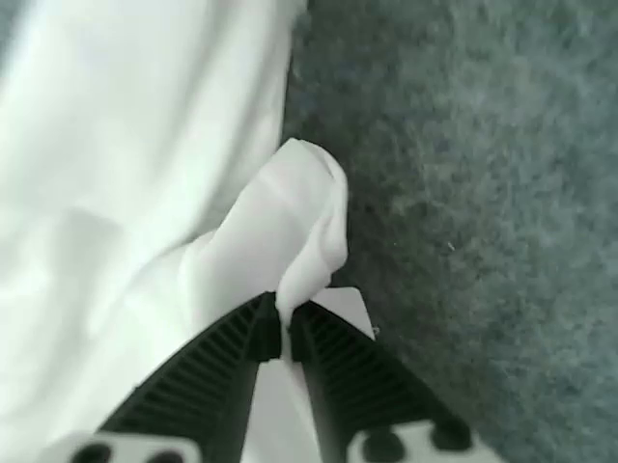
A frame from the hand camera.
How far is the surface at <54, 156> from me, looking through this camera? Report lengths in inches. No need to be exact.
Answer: roughly 7 in
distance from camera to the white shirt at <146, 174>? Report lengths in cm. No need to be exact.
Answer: roughly 17 cm
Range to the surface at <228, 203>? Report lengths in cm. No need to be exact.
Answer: roughly 16 cm
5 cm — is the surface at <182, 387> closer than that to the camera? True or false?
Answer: false
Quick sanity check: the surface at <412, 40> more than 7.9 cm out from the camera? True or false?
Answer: true
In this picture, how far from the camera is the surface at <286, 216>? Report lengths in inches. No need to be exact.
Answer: roughly 6 in
